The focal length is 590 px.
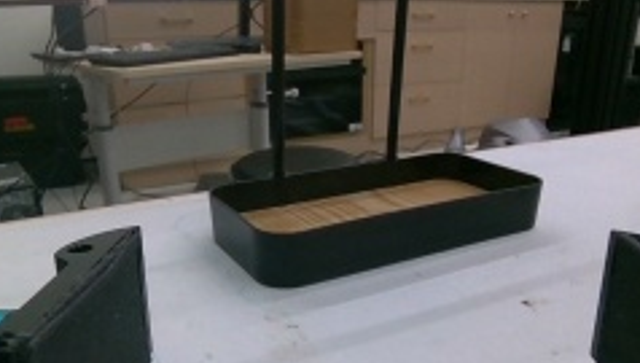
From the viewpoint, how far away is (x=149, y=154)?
1909mm

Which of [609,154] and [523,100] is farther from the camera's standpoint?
[523,100]

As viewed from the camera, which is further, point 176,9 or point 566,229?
point 176,9

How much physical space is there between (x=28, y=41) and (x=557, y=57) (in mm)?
2869

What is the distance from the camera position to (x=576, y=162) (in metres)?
0.532

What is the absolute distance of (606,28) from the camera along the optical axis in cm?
144.2

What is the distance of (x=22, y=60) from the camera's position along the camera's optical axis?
2712 mm

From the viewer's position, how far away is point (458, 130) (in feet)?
10.836

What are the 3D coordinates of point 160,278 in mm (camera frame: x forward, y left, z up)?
(309, 86, -52)

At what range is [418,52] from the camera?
3081 millimetres

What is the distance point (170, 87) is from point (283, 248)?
2.277 m

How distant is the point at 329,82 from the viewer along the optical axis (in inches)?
117.82

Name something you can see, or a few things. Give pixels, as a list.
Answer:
- tray (372, 216)

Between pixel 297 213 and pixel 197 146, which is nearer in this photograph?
pixel 297 213

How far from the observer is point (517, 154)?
562mm

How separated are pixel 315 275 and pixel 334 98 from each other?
276.8 centimetres

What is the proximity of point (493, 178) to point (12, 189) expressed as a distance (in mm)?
1445

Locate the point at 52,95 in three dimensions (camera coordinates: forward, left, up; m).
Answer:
(2.493, 1.132, 0.360)
